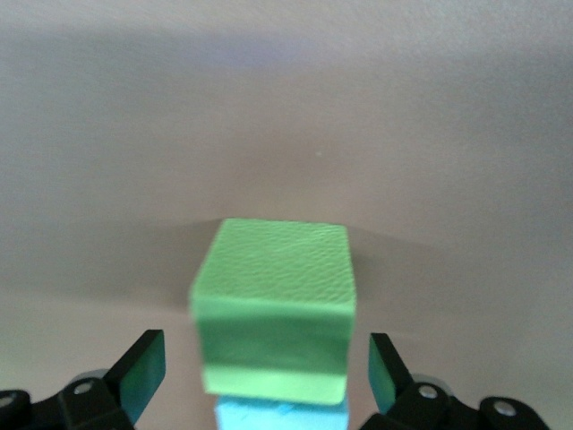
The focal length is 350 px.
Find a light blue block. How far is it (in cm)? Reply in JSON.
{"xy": [279, 417], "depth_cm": 15.3}
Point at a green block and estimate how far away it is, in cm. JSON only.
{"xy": [273, 291], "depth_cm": 12.4}
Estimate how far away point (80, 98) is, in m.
0.153
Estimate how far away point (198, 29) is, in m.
0.136
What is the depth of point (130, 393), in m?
0.117
